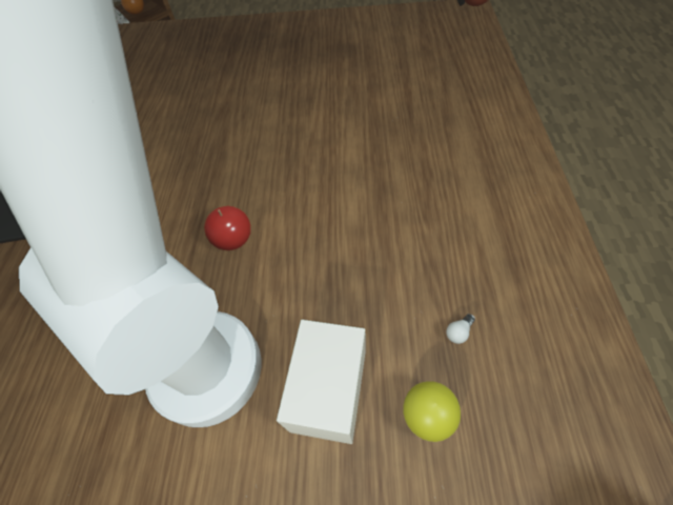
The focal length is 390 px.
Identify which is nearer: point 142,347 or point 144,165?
point 144,165

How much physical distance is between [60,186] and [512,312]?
463 millimetres

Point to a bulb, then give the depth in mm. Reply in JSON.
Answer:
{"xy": [460, 329], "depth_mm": 439}

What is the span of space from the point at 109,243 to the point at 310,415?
0.231 meters

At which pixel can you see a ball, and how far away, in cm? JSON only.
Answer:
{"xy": [431, 411], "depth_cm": 36.6}

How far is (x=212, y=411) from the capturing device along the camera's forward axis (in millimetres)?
400

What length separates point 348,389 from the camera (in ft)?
1.199

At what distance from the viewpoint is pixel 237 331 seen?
446 millimetres

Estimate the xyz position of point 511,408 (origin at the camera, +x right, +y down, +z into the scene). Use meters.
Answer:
(0.188, 0.168, 0.414)

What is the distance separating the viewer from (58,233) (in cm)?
20.6

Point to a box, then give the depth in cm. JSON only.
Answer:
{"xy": [324, 382], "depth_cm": 37.1}

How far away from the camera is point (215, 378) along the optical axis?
402 mm

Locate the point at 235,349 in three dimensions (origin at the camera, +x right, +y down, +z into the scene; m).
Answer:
(-0.114, 0.110, 0.435)

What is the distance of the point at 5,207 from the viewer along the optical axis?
0.616 metres

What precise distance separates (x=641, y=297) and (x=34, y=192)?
1653 millimetres

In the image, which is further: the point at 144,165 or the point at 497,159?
the point at 497,159

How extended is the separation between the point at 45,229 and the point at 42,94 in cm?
7.6

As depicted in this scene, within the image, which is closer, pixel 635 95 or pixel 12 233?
pixel 12 233

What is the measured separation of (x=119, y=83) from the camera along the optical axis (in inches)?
7.34

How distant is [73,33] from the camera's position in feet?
0.514
